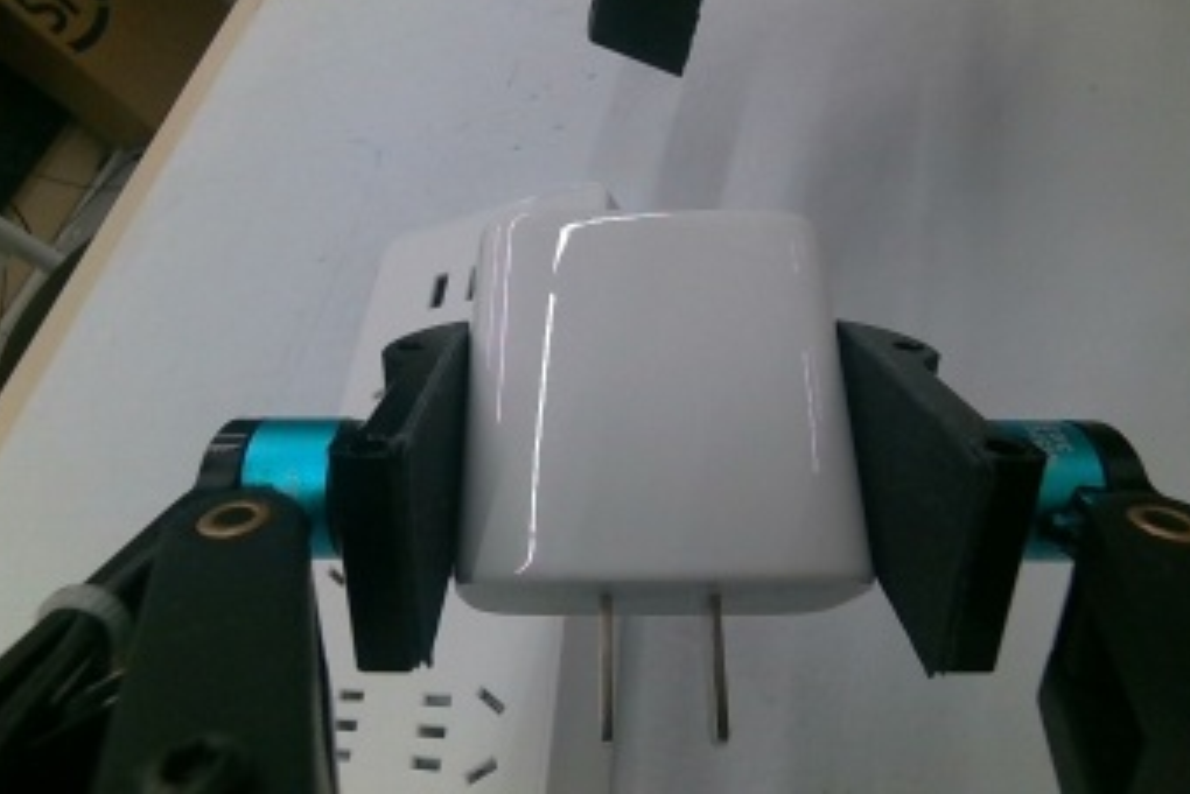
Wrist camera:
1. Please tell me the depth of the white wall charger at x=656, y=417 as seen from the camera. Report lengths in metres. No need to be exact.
Maybe 0.08 m.
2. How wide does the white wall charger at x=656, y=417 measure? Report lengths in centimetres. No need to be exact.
Looks like 4 cm.
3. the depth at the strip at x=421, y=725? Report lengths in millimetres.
About 168 mm from the camera.
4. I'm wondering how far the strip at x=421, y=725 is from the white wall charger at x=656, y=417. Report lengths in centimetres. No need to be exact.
That's roughly 12 cm.
